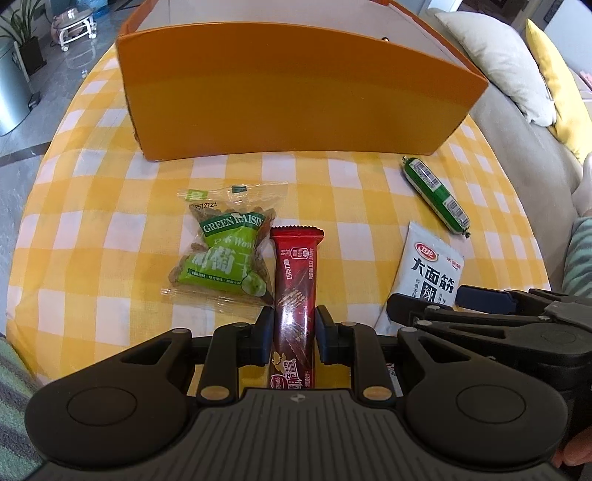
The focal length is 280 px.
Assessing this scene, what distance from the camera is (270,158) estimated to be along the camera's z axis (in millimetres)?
222

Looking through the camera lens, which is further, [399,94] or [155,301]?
[399,94]

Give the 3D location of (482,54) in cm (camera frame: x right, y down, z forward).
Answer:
(48.7, -50.8, 46.7)

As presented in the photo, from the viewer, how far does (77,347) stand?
0.13 m

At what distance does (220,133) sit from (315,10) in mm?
249

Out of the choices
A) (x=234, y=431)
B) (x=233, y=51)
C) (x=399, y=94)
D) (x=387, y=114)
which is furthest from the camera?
(x=387, y=114)

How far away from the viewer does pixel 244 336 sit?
10.3 cm

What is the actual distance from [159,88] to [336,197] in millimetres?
157

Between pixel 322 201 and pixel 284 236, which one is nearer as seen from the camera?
pixel 284 236

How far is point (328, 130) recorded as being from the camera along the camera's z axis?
21.4 centimetres

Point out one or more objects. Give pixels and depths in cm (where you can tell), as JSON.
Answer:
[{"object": "metal bin", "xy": [11, 93]}, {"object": "round table", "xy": [93, 185], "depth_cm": 17.6}, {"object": "red chocolate bar", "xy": [298, 266], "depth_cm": 16.2}]

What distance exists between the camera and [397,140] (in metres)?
0.24

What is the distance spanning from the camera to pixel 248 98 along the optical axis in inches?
6.55

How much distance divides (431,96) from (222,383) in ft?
0.81

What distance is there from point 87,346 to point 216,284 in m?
0.10

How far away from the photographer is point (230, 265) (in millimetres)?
147

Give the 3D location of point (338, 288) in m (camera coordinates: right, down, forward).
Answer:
(0.029, 0.028, 0.189)

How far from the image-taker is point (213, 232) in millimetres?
152
